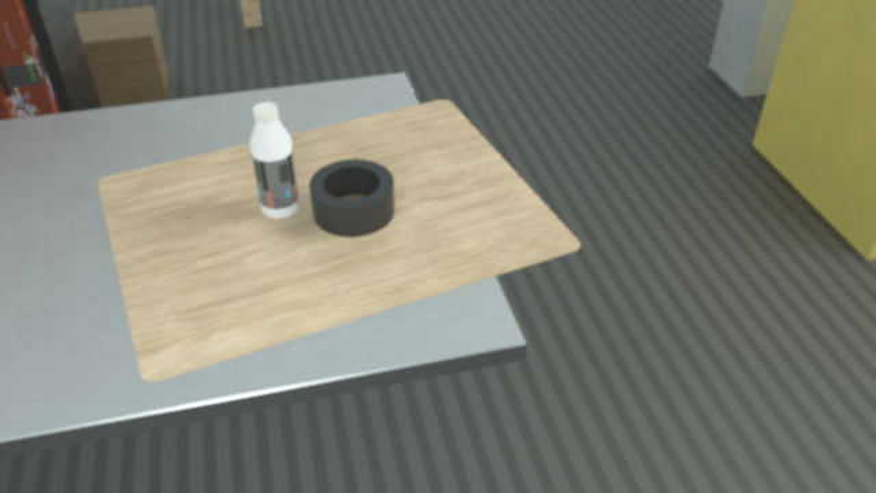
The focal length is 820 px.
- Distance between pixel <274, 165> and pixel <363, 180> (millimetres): 133 mm
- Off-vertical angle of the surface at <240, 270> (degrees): 90°
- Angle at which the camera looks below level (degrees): 40°
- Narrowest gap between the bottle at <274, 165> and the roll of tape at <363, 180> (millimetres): 20 mm
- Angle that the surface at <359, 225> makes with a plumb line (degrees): 0°
